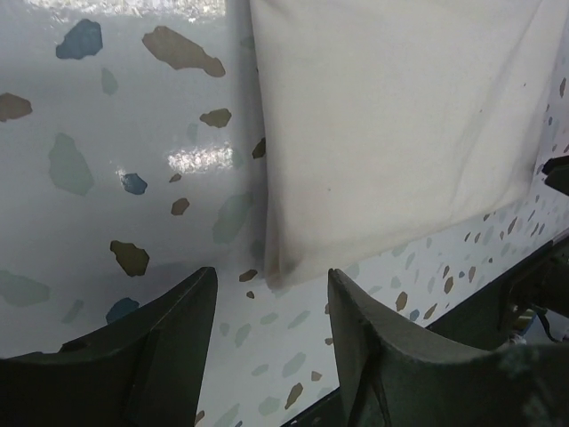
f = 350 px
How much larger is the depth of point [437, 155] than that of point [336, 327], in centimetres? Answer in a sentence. Relative to point [336, 327], point [437, 155] is further back by 9.2 cm.
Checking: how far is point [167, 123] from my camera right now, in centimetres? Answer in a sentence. Point [167, 123] is at a depth of 13.1 cm.
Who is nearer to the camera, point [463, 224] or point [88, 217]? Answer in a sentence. The nearer to the camera, of point [463, 224] and point [88, 217], is point [88, 217].
